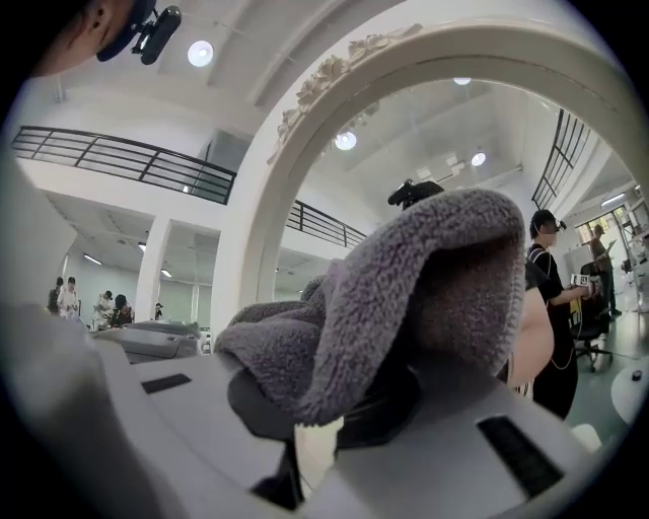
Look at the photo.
Which object, the point at x=215, y=213 or the point at x=311, y=142, has more distance to the camera?
[A] the point at x=215, y=213
[B] the point at x=311, y=142
-> [A] the point at x=215, y=213
farther from camera: the point at x=203, y=226 than the point at x=265, y=194?
[A] Yes
[B] No
-> [A] Yes
Looking at this photo, would you say the point at x=288, y=247 is nearer to the camera than the point at x=297, y=184?
[A] Yes
[B] No
-> [B] No
Give me the depth of the point at x=246, y=298.
[A] 13.9 cm
[B] 23.8 cm
-> [B] 23.8 cm
Estimate how far the point at x=203, y=226 lies from the point at x=265, y=194 in the physical scene.
[A] 531.8 cm
[B] 236.0 cm
[C] 157.2 cm
[D] 354.2 cm
-> [B] 236.0 cm
Using depth, how far is the point at x=246, y=298 from the point at x=215, y=213?
[A] 487.1 cm
[B] 347.8 cm
[C] 248.4 cm
-> [C] 248.4 cm
